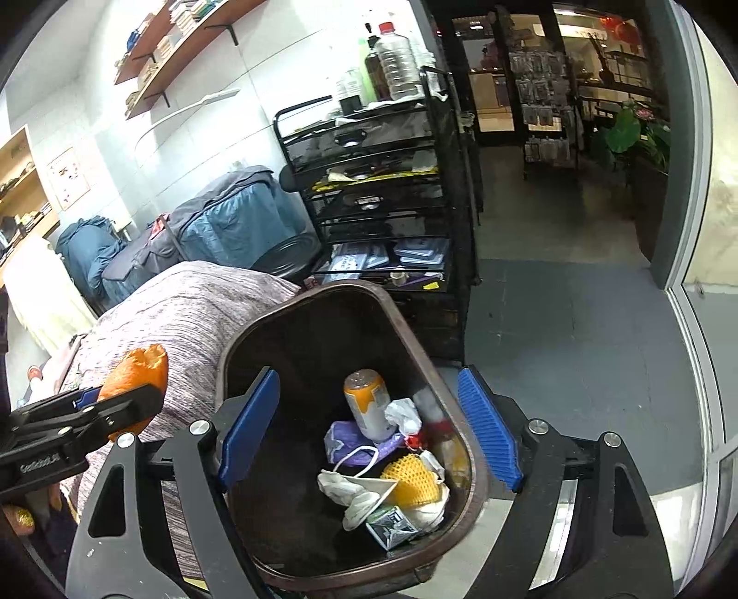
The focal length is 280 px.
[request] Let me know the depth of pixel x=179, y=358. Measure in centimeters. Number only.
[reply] 24.9
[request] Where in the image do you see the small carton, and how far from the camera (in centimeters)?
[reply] x=392, y=525, 24.7 cm
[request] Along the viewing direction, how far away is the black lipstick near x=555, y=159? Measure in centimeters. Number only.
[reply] Black lipstick not visible.
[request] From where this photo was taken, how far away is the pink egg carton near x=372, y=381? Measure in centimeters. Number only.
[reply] Pink egg carton not visible.
